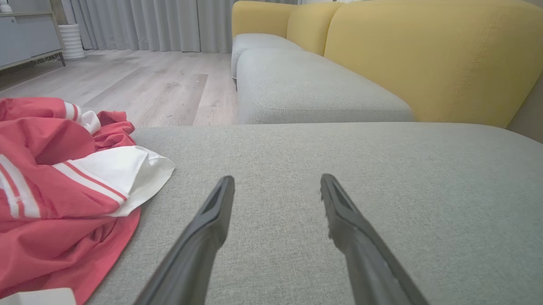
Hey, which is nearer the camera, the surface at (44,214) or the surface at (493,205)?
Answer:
The surface at (44,214).
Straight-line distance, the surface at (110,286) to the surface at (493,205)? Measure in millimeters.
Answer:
Approx. 422 mm.
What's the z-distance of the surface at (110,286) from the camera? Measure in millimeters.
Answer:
Approx. 170 mm.
